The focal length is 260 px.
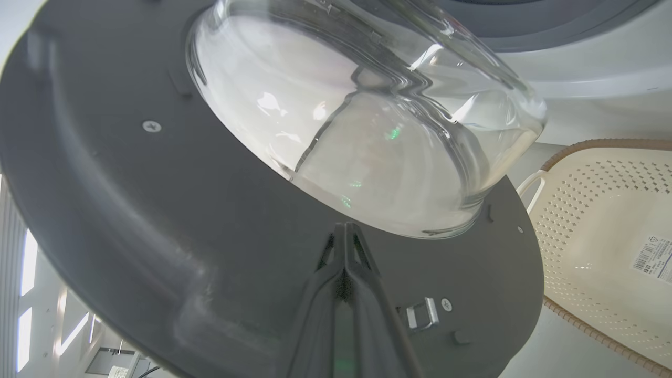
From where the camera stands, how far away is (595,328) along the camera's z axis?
0.993 feet

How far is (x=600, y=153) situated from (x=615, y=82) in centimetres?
12.3

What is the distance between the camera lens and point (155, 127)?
4.27 inches

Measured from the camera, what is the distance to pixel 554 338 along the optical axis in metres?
0.441

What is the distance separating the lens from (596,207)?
1.299 feet

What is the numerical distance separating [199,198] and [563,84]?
42.8cm

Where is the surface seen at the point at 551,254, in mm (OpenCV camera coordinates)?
(346, 100, 405)

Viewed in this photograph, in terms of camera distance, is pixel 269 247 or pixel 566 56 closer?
pixel 269 247

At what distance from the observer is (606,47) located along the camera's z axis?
9.19 inches

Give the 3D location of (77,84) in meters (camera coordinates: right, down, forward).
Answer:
(-0.106, -0.045, 0.101)

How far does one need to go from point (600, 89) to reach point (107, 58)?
0.453 metres

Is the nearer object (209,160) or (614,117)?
(209,160)

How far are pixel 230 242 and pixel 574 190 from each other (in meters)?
0.499

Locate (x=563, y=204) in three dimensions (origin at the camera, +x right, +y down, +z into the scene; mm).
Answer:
(355, 19, 393)

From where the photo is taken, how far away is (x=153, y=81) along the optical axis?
11.9 centimetres

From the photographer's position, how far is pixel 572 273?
16.17 inches

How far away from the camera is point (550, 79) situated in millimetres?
320

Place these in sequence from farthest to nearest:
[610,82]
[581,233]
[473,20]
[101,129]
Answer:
[581,233], [473,20], [610,82], [101,129]

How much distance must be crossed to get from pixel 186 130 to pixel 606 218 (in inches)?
23.24

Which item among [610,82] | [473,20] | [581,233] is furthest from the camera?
[581,233]

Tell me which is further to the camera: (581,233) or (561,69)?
(581,233)

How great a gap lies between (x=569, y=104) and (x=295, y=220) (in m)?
0.427

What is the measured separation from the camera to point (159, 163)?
10.1cm
